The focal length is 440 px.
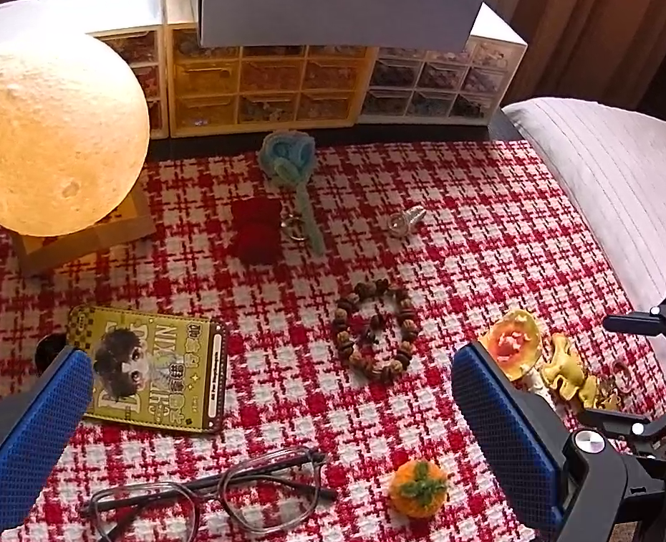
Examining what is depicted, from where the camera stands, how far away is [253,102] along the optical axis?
1.193 ft

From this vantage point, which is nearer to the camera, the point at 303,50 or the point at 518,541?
the point at 518,541

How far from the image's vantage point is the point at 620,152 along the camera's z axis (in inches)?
23.02

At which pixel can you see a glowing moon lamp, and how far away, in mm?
(49, 134), 165 mm

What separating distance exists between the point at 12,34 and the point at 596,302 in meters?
0.551

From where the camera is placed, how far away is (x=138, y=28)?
262 mm

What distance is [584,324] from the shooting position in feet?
1.136

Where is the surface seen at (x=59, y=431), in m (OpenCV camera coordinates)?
(-0.061, 0.039, 0.083)

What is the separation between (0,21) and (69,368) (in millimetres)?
340

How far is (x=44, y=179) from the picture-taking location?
173 millimetres

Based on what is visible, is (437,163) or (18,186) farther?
(437,163)

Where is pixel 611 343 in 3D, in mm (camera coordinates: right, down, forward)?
(258, 71, 344)

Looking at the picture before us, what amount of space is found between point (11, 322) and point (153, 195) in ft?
0.489

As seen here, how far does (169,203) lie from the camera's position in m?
0.320

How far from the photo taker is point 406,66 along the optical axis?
0.380 m

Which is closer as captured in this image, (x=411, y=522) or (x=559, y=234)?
(x=411, y=522)

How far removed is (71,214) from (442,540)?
28.8 centimetres

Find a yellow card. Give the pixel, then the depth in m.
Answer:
(156, 377), 0.237 m

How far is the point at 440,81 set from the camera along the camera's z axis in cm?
40.8
